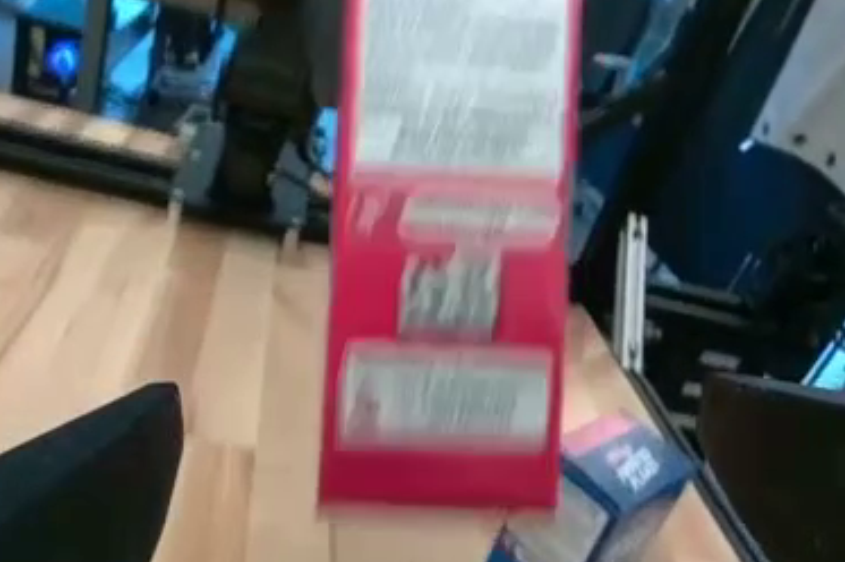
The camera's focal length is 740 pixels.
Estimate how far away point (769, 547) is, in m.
0.091
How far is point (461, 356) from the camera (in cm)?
13.1
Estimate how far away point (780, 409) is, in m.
0.087
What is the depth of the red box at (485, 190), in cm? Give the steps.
Real size ≈ 4.2 cm
Opposite edges: (333, 183), (568, 194)
Size in the image = √((568 − 333)² + (194 − 183)²) = 235 px
Distance from the camera = focal length × real size ÷ size in the image = 740 × 4.2 ÷ 235 = 13.2 cm
